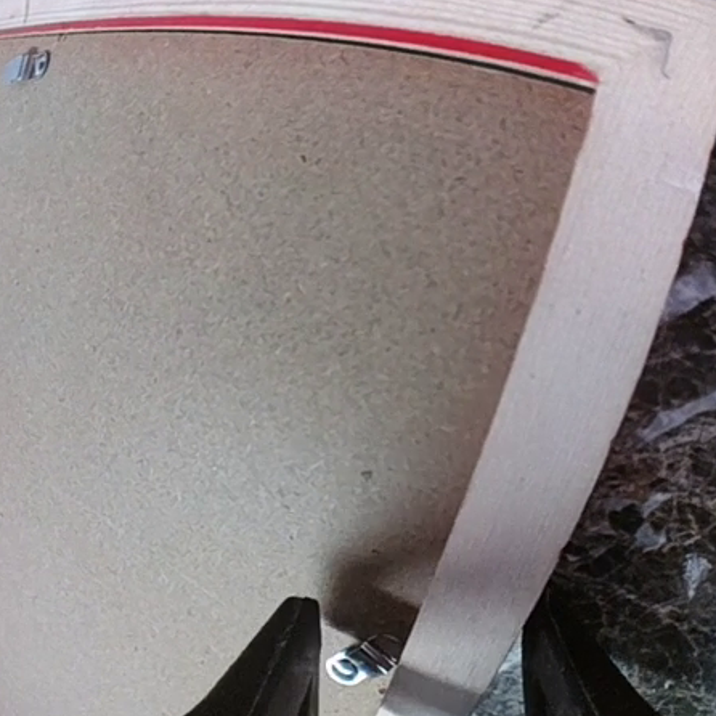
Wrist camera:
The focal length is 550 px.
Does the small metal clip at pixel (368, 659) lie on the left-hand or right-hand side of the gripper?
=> left
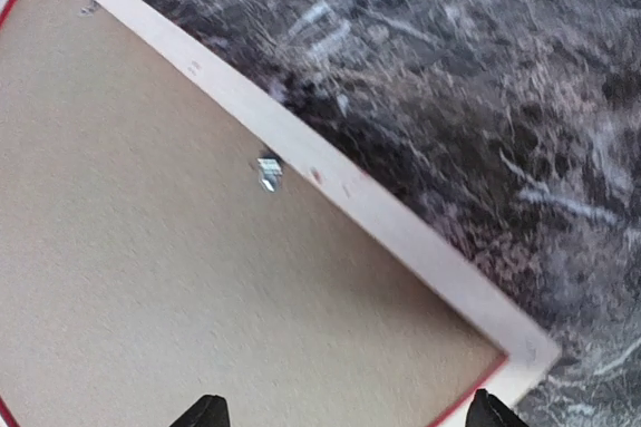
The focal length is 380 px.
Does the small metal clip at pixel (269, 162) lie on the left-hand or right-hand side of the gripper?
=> left
